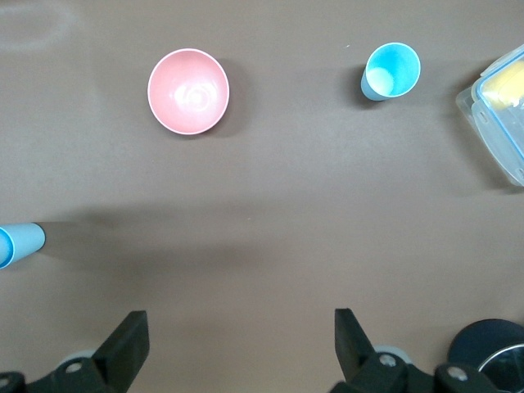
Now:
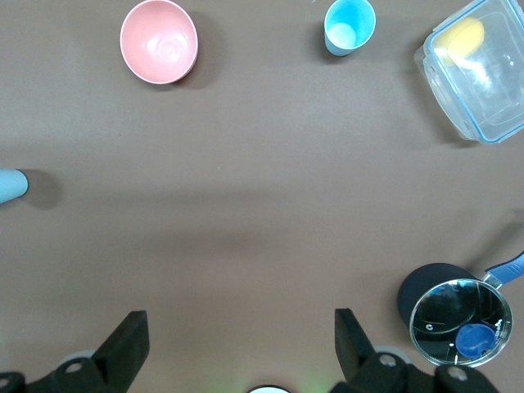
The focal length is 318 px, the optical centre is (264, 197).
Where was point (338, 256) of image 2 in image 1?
[380, 312]
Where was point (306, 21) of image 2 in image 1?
[341, 66]
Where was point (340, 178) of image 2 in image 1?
[380, 227]
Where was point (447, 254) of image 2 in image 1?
[502, 309]
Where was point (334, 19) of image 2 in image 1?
[373, 64]
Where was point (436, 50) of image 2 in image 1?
[486, 95]
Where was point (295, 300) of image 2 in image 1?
[334, 360]
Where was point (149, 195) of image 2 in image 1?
[174, 248]
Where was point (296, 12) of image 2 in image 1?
[330, 58]
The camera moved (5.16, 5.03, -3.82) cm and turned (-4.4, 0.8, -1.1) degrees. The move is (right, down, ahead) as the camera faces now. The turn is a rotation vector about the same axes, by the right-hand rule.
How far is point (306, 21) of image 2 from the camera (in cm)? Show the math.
In image 1: (341, 66)
Lens distortion: small
With the camera's turn undone = (341, 66) rotated by (4.4, -0.8, 1.1) degrees = (342, 38)
Shift in x = 342 - 306 = 36 px
Pixels from centre = 342 - 264 = 78 px
Depth = (focal length × move right - pixels from centre × move ahead) / shift = (318 × 5.16 - 78 × (-3.82)) / 36 = (1640.88 - (-297.96)) / 36 = 1938.84 / 36 = 53.9 cm
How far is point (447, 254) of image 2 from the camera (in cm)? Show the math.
In image 1: (502, 309)
Lens distortion: small
With the camera's turn undone = (502, 309) rotated by (4.4, -0.8, 1.1) degrees = (488, 286)
Shift in x = 488 - 447 = 41 px
Pixels from centre = 488 - 264 = 224 px
Depth = (focal length × move right - pixels from centre × move ahead) / shift = (318 × 5.16 - 224 × (-3.82)) / 41 = (1640.88 - (-855.68)) / 41 = 2496.56 / 41 = 60.9 cm
